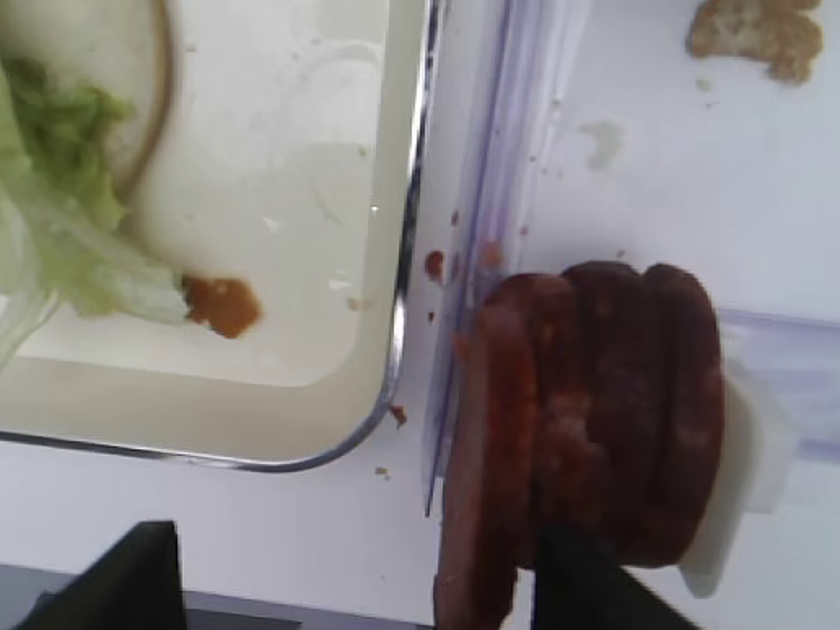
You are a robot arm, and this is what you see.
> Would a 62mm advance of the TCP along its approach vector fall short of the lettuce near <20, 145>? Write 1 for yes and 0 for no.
0
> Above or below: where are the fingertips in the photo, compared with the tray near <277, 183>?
below
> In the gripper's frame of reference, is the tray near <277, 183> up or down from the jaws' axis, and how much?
47mm up
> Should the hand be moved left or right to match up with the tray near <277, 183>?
left
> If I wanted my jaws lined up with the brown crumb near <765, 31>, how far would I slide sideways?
82mm to the right
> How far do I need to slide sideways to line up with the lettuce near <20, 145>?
59mm to the left
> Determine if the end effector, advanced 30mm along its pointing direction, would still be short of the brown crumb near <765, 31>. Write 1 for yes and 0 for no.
1
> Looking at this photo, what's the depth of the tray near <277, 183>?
180mm
